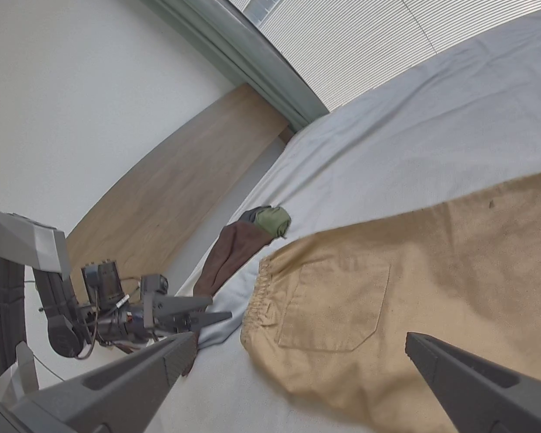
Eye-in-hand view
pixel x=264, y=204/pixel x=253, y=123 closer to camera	Pixel x=264, y=204.
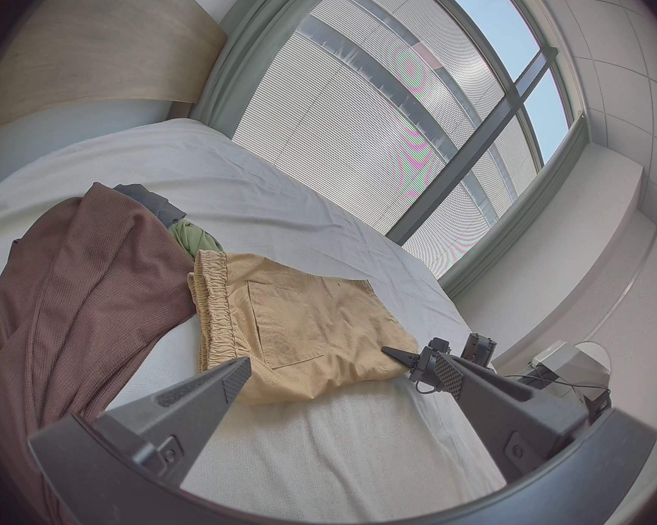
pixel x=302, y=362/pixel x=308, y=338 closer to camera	Pixel x=302, y=362.
